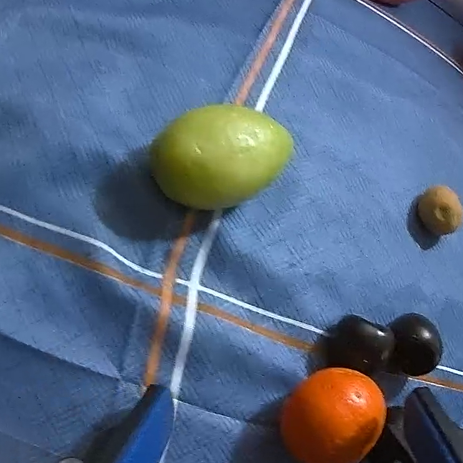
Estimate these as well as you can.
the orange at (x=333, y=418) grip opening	3.9 cm.
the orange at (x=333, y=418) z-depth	11.9 cm.
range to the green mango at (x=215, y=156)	11.8 cm.
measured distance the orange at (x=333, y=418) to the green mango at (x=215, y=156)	9.4 cm.
